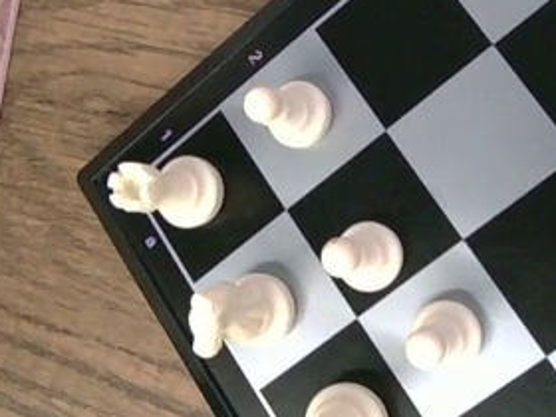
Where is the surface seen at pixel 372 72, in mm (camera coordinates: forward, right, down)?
(183, 23, -32)

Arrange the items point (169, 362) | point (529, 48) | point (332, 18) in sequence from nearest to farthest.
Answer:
point (529, 48) → point (332, 18) → point (169, 362)

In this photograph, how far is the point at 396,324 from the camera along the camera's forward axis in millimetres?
178

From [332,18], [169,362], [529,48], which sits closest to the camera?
[529,48]

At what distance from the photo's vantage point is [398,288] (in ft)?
0.585

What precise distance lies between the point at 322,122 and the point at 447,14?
0.038 m

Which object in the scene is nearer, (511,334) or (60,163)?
(511,334)

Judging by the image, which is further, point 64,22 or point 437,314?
point 64,22

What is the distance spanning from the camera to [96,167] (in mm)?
218

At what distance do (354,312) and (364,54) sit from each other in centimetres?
6.1

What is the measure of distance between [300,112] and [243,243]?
38 mm

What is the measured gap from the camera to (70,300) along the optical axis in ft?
0.789

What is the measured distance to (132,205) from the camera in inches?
7.05

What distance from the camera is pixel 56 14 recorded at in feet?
0.805

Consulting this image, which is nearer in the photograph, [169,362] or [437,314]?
[437,314]

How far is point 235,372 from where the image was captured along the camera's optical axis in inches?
7.74

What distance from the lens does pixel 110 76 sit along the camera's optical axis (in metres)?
0.236

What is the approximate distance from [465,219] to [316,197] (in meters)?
0.037

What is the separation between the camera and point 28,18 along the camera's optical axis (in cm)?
25.0

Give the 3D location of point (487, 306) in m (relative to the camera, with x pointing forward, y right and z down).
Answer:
(0.169, 0.047, 0.022)

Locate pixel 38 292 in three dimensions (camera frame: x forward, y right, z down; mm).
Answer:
(246, -71, 25)

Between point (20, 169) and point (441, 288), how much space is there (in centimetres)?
14.1

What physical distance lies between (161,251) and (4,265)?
0.069m
